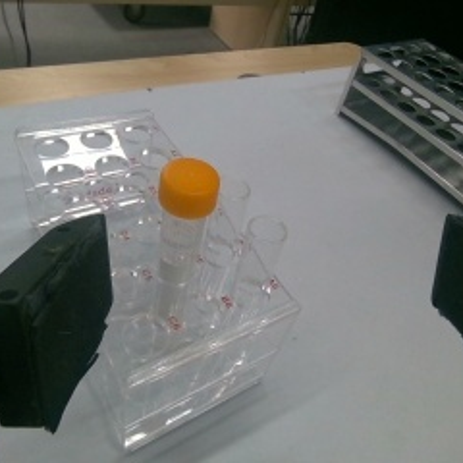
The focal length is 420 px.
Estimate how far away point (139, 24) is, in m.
2.15
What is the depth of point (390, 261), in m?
0.31
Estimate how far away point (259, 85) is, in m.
0.46
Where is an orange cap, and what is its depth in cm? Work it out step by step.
Pixel: (188, 182)
Endpoints: (189, 159), (189, 218)
Apparent size = 218 - 159 = 59 px
Real size ~ 2.1 cm
Depth = focal length * real size / apparent size = 420 * 2.1 / 59 = 14.9 cm
